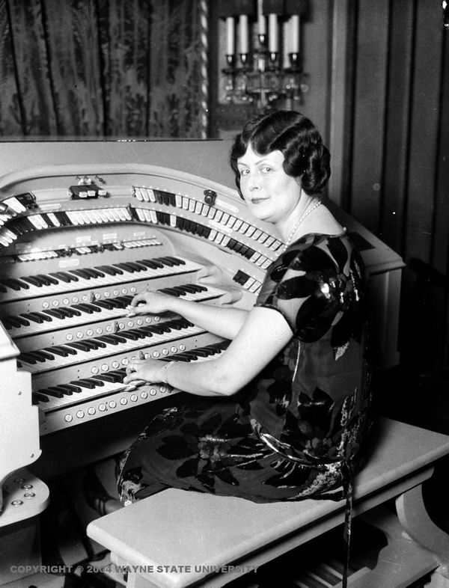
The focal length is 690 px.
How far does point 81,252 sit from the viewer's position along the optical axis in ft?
7.34

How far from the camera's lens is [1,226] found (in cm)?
196

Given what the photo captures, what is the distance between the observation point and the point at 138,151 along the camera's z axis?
2396mm

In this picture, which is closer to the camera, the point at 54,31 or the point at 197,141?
the point at 197,141

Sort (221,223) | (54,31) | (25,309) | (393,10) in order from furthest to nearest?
(393,10), (54,31), (221,223), (25,309)

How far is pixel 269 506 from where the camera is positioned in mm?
1803

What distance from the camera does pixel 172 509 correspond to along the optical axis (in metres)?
1.74

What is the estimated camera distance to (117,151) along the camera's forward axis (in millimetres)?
2332

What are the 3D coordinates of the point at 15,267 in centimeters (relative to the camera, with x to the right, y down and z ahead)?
(-63, -8, 207)

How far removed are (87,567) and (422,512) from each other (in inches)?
47.6

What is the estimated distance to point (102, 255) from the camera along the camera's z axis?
2303 millimetres

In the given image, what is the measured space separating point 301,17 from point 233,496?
356 centimetres

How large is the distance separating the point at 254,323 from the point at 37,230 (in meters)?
0.83

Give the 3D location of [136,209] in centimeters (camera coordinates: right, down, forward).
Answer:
(-30, -29, 238)

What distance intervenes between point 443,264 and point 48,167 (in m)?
3.11

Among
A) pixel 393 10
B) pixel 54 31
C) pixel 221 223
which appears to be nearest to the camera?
pixel 221 223

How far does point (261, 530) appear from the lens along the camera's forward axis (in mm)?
1677

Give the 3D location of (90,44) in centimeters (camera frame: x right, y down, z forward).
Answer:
(-69, -129, 358)

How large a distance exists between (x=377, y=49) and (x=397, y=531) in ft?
10.4

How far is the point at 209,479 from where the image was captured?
1.86 m

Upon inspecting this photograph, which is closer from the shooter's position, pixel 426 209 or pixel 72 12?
pixel 72 12

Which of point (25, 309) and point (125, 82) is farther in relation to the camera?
point (125, 82)

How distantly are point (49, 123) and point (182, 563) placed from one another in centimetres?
255
